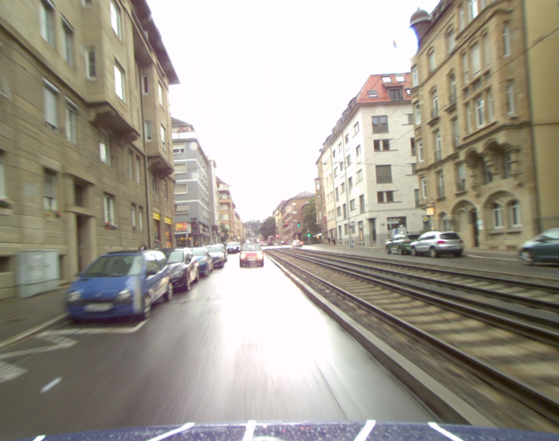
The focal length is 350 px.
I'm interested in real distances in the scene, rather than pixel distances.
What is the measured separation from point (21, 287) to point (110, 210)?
28.0 feet

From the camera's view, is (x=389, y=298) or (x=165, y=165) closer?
(x=389, y=298)

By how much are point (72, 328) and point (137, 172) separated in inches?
637

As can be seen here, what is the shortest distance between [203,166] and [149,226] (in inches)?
1247

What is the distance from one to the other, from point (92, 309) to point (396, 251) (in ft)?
86.3

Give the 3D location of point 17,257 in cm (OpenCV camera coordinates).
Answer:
(-737, 105, 927)

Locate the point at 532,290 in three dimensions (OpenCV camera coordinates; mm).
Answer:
(6222, 1773, 9167)

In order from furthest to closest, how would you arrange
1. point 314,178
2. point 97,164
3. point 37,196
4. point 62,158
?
point 314,178 → point 97,164 → point 62,158 → point 37,196

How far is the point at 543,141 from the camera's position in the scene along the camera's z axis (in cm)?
2190

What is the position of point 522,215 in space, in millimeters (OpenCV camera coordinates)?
(14876, -226, 23168)

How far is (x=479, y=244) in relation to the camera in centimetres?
2751

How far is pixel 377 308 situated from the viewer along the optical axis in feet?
27.8

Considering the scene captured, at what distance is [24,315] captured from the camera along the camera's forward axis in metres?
7.55

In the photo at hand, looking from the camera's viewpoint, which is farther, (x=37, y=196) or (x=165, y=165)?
(x=165, y=165)

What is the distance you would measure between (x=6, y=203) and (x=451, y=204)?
29.5m

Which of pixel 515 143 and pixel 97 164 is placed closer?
pixel 97 164

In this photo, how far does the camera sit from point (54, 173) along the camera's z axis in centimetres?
1197

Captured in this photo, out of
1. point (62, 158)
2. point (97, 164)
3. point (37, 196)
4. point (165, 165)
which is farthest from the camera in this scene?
point (165, 165)

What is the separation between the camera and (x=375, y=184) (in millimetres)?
49244

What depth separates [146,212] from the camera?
22.3 m

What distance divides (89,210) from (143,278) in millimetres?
8585

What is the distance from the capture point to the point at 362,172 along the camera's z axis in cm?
5175

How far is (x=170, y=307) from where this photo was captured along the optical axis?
9.07 metres
